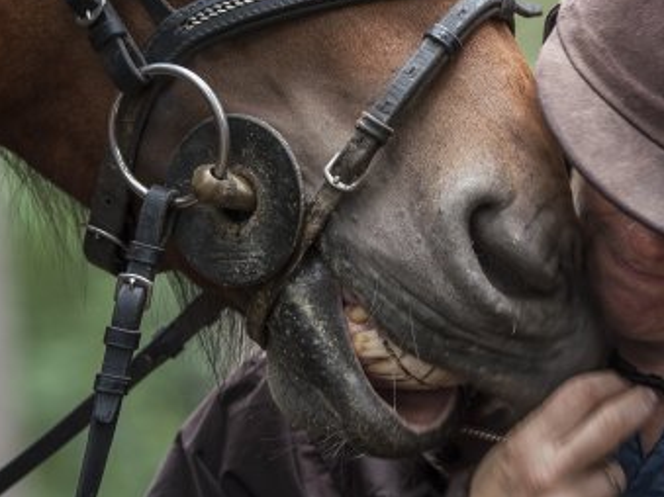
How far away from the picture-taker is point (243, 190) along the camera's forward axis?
450cm

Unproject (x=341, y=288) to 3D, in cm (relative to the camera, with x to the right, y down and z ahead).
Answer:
(1, 5, 446)

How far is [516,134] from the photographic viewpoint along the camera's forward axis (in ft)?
14.7

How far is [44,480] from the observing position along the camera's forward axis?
43.7 meters

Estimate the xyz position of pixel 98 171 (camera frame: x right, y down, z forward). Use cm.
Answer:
(-33, -11, 491)

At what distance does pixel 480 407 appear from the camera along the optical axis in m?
4.63

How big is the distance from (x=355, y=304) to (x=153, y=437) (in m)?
38.1

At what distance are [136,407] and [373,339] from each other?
1518 inches

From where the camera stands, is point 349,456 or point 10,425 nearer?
point 349,456

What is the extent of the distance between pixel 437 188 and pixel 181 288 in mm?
996

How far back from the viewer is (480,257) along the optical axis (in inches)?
173

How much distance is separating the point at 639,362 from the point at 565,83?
0.53 m

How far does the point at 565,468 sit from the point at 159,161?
2.72 ft

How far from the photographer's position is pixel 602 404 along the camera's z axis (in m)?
4.35

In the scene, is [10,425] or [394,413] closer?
[394,413]

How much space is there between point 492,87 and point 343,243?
1.02 feet

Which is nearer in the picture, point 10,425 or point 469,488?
point 469,488

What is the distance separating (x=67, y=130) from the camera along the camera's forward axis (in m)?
4.96

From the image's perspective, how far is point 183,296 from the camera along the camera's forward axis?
5347 millimetres

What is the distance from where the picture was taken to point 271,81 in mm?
4637

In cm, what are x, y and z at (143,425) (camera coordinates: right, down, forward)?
(-229, 216, 4227)
